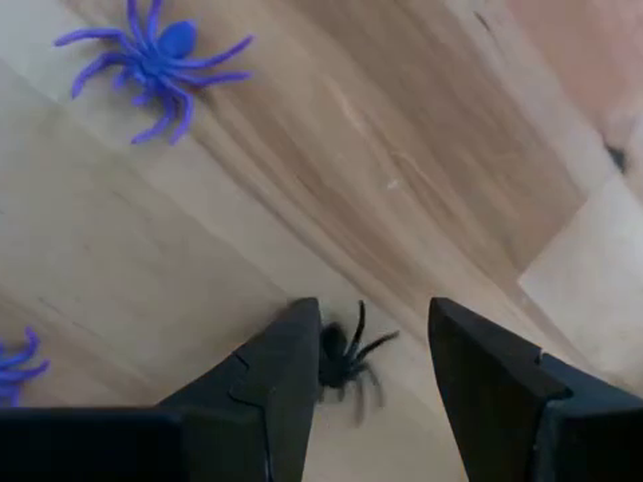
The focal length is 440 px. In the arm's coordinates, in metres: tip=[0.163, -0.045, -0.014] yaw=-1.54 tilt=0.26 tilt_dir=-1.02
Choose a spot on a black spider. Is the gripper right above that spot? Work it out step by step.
Black spider: pixel (350, 355)
Going straight down, the gripper lands at: (370, 304)
Offset right in the image ≈ -0.005 m
Offset up in the image ≈ -0.014 m
Image right, in the arm's axes = (cos(yaw), sin(yaw)) = (cos(-1.54), sin(-1.54)) = (0.031, -1.000)
Image up, in the arm's axes = (-sin(yaw), cos(yaw)) = (1.000, 0.031)
Move = offset right · image right + offset up · image up = -0.005 · (0.031, -1.000) + (-0.014) · (1.000, 0.031) = (-0.014, 0.005) m
Goal = tip + move = (0.163, -0.045) + (-0.014, 0.005) = (0.149, -0.040) m
Distance to move = √((-0.014)² + 0.005²) = 0.015 m
Lined up (within 0.02 m)? 0.015 < 0.02, so yes
